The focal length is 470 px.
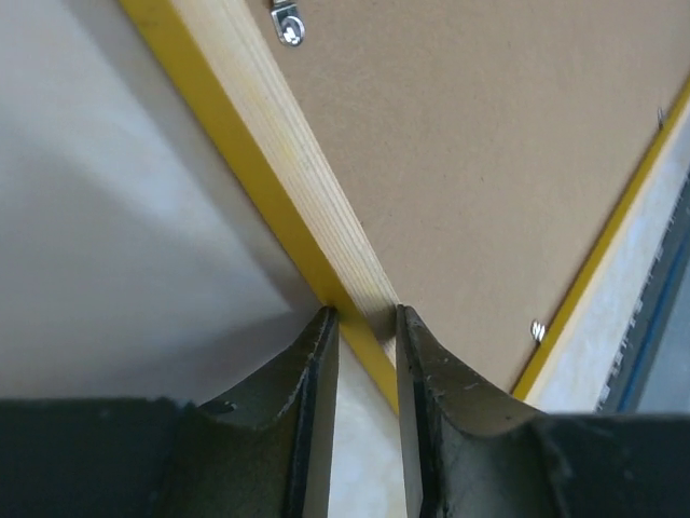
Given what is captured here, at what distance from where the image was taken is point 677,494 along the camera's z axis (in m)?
0.028

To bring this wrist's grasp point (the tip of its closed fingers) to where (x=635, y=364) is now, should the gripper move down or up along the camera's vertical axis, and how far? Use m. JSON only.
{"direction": "down", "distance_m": 0.087}

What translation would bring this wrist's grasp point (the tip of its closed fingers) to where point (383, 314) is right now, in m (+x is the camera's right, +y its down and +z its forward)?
(0.005, -0.001, 0.002)

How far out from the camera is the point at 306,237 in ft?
0.417

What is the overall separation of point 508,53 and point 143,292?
171 millimetres

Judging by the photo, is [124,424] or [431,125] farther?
[431,125]

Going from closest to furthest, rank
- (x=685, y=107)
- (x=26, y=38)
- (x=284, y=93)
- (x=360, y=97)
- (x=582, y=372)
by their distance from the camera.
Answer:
1. (x=26, y=38)
2. (x=284, y=93)
3. (x=360, y=97)
4. (x=582, y=372)
5. (x=685, y=107)

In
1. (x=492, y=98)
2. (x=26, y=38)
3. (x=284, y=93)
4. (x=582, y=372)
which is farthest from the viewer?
(x=582, y=372)

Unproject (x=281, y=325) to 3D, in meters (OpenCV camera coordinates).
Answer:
(-0.019, 0.020, 0.141)

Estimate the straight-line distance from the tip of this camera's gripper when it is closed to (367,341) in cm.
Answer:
1.0

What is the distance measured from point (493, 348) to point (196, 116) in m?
0.181

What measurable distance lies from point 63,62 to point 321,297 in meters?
0.088

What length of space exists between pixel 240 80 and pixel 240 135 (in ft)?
0.040

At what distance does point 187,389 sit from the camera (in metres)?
0.124

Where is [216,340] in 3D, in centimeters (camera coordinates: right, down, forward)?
(-3.4, 2.2, 12.7)

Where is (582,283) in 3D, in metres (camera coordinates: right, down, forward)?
(0.152, 0.015, 0.289)

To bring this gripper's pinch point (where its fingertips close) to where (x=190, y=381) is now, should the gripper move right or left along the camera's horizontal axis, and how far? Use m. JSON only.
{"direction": "left", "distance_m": 0.048}

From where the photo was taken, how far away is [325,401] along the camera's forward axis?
116 mm

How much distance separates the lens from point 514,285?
235 millimetres

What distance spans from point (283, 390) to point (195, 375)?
5.0 centimetres

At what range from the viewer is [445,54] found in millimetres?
166

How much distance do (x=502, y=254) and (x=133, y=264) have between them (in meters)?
0.168

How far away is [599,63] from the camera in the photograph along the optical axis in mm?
261

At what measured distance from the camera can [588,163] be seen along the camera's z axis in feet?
0.896

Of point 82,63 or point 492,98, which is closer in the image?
point 82,63

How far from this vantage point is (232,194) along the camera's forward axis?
121 millimetres

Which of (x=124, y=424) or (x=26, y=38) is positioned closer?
(x=124, y=424)
